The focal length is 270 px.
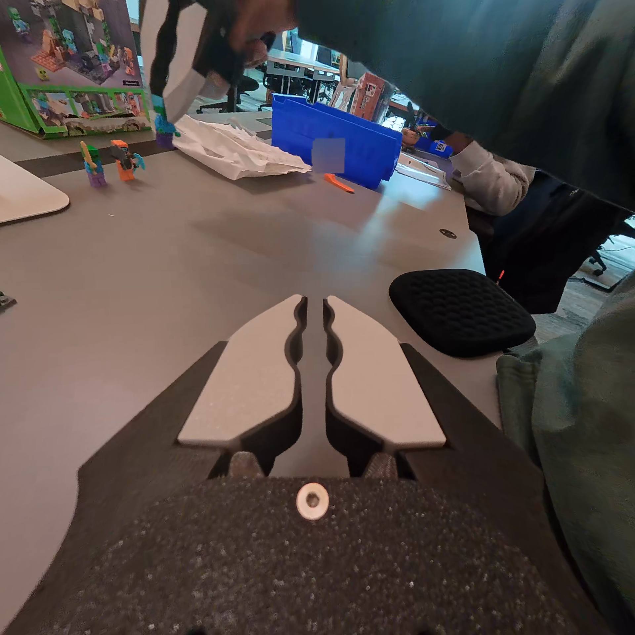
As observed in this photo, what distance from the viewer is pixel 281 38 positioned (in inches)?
147.22

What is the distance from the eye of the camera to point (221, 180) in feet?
1.398

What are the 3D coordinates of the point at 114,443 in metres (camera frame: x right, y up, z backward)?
(-0.047, -0.029, -0.062)

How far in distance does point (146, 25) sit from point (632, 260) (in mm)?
4799

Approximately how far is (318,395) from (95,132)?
0.550 m

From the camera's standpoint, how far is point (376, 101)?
2.851 ft

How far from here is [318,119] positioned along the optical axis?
1.807 ft

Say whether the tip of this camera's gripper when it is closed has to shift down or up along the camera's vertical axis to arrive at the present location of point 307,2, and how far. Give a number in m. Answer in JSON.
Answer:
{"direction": "up", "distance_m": 0.283}

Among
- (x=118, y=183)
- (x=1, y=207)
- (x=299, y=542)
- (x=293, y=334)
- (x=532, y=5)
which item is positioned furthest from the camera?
(x=118, y=183)

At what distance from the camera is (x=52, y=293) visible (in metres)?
0.206

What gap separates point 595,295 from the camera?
7.934ft

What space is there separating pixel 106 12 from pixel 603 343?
28.02 inches

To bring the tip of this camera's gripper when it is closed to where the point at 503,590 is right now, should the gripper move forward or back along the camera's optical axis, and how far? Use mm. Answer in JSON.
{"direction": "back", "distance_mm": 104}

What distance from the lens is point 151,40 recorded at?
235 millimetres

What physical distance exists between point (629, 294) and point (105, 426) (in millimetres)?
368

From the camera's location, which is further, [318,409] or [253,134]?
[253,134]

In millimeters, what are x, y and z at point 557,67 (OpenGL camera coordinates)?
(217, 226, -241)

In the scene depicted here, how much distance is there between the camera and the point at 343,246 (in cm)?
37.6

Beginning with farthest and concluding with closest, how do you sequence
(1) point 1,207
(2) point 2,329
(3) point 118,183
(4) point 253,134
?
1. (4) point 253,134
2. (3) point 118,183
3. (1) point 1,207
4. (2) point 2,329

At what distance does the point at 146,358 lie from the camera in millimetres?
190

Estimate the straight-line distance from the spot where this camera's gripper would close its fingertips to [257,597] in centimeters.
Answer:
11.7

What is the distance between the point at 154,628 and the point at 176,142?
58.5cm

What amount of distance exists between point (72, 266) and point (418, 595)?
30.9 centimetres

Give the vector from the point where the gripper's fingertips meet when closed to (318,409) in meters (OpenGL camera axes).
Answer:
(0.002, -0.077, -0.052)

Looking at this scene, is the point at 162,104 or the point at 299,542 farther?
the point at 162,104

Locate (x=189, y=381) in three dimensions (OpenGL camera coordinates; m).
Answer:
(-0.037, -0.019, -0.078)

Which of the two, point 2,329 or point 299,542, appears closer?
point 299,542
